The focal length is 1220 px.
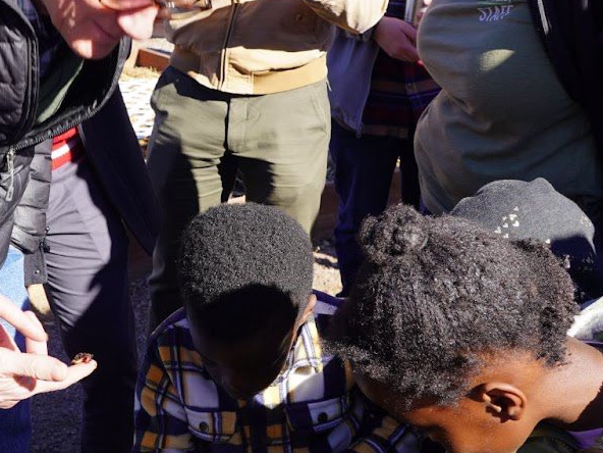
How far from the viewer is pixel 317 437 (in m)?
2.69

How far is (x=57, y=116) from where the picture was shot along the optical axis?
7.75 feet

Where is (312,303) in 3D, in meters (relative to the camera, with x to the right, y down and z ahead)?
(0.02, 0.17, 2.71)

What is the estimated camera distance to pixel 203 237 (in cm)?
263

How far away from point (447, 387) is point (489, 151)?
777 millimetres

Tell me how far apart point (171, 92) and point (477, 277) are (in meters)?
2.09

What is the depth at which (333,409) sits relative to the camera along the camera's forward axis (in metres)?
2.70

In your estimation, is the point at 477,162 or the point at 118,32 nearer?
the point at 118,32

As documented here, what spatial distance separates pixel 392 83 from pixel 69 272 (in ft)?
5.07

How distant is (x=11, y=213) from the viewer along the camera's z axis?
8.13 feet

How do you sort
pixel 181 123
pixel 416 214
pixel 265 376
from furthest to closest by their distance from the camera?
pixel 181 123, pixel 265 376, pixel 416 214

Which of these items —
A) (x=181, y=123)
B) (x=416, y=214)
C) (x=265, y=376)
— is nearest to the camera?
(x=416, y=214)

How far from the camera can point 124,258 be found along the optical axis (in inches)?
123

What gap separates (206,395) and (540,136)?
0.88 meters

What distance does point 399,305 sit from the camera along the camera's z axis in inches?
75.5

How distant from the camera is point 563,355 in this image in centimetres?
198

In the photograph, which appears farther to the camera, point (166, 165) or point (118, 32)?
point (166, 165)

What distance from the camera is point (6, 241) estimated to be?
250 cm

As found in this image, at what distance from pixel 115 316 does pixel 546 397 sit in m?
1.43

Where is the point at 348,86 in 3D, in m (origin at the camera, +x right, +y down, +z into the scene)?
(0.16, -0.48, 4.18)

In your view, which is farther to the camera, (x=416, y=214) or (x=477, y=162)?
(x=477, y=162)

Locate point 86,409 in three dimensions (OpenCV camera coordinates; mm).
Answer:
(-576, 489, 3257)

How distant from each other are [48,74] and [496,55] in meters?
0.88
